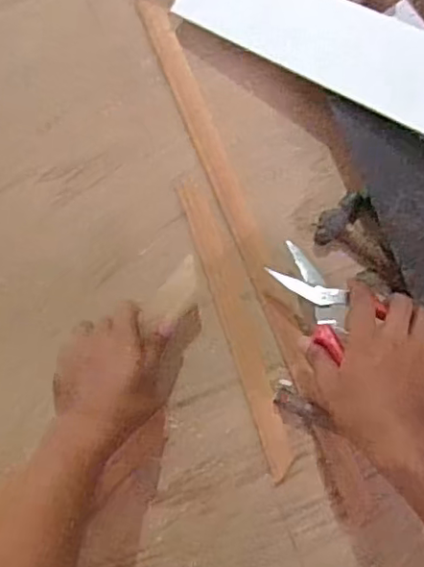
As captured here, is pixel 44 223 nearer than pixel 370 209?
No

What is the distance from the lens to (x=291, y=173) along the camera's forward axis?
2.081 ft

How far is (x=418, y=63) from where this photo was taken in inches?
23.30

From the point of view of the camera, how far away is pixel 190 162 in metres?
0.647

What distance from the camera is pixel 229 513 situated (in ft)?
2.073

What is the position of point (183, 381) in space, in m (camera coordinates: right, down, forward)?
(-0.029, 0.101, 0.635)

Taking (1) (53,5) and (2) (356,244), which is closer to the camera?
(2) (356,244)

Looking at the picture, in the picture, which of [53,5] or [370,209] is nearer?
[370,209]

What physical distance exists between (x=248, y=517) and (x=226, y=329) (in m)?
0.193

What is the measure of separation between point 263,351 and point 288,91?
274 millimetres

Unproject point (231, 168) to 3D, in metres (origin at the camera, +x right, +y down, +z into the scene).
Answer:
(0.021, -0.122, 0.641)

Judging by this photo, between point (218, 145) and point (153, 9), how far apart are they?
17.0cm

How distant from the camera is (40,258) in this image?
0.667 metres

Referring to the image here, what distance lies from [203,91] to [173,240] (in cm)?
16.4

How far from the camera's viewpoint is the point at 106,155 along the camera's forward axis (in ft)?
2.173

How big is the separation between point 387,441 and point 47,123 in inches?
18.72

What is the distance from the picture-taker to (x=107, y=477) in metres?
0.634

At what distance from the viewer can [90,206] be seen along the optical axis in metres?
0.666

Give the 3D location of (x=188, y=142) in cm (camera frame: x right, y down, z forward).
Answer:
(-2.5, -15.1, 64.9)

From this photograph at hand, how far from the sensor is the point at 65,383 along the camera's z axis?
54.9 centimetres

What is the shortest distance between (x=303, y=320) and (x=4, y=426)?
1.115 feet
